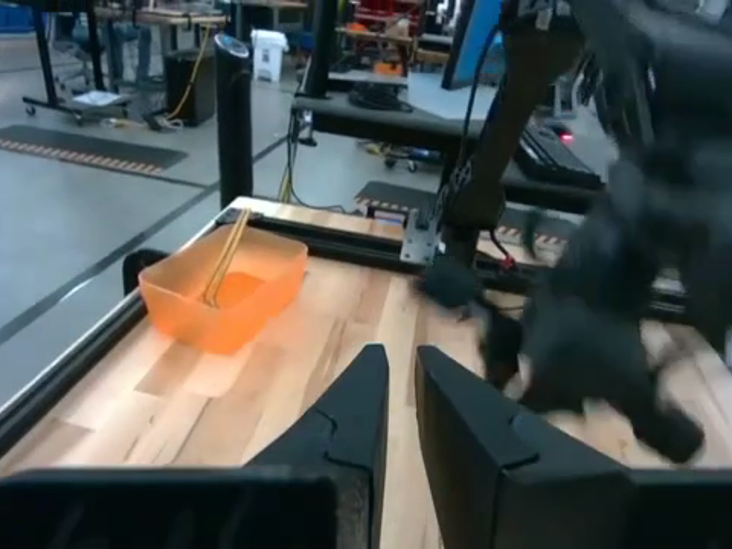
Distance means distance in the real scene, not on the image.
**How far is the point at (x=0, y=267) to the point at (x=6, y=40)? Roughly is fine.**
~4.6 meters.

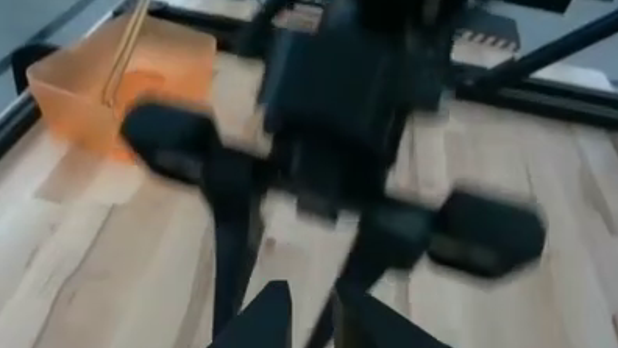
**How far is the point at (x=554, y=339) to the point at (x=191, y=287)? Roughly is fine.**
~0.3 meters.

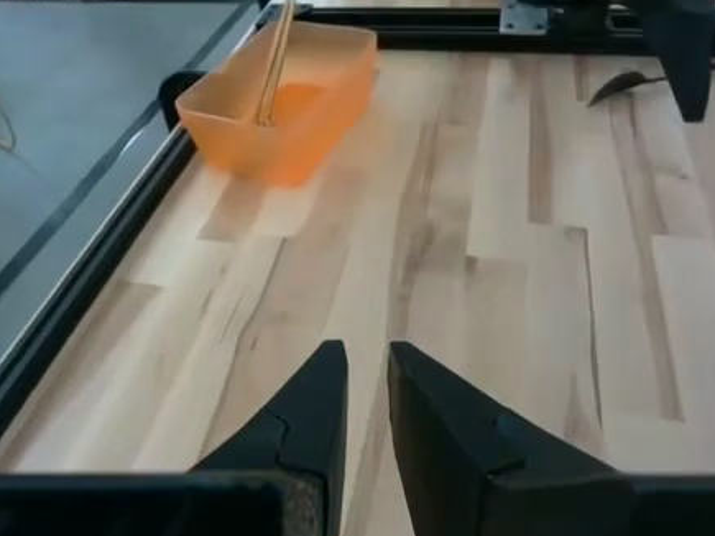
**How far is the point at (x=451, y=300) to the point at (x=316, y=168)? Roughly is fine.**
~0.2 meters.

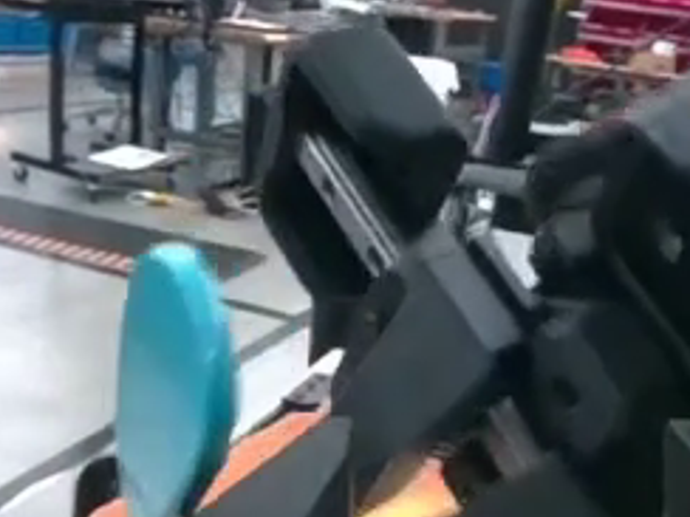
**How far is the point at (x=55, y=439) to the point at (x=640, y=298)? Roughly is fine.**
~2.4 meters.

